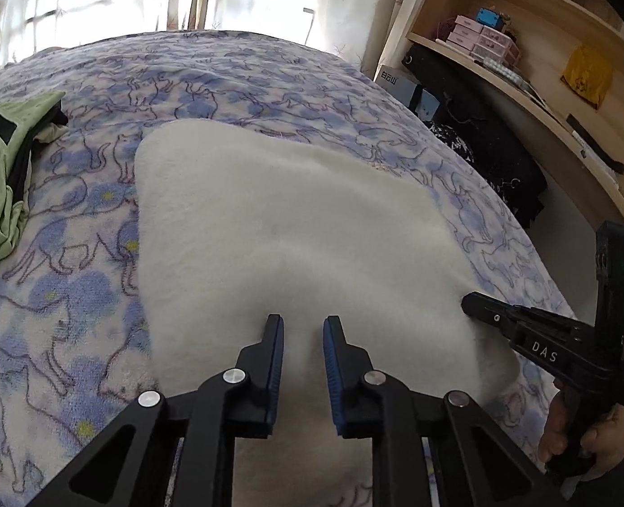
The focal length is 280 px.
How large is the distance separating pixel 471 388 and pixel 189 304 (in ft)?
0.625

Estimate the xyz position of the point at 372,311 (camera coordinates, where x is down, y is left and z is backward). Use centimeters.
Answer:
(3.2, -3.4, -15.0)

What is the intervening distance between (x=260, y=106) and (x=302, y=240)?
13.88 inches

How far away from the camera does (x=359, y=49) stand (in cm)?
91.8

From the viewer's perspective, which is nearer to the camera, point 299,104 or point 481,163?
point 299,104

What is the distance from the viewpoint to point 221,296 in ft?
0.380

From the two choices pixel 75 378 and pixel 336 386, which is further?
pixel 75 378

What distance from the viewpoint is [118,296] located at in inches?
6.79

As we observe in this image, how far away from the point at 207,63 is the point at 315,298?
63.0cm

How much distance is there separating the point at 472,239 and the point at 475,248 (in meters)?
0.018

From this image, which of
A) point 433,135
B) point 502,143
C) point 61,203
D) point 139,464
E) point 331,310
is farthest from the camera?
point 502,143

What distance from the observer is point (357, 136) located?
452 millimetres

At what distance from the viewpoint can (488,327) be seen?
0.195 metres

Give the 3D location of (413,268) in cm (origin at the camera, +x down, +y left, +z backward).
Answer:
(1.1, -7.9, -20.5)

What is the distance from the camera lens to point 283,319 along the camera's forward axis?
122 millimetres

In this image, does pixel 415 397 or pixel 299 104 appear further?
pixel 299 104

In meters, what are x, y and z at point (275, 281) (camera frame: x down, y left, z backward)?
(0.013, 0.017, -0.129)

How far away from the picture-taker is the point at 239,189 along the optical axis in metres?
0.168

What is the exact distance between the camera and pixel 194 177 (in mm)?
164

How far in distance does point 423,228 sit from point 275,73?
0.509m

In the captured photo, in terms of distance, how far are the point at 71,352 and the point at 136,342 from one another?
55mm

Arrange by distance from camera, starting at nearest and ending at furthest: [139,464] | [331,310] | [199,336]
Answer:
[139,464] → [199,336] → [331,310]

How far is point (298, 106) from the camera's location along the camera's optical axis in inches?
17.67
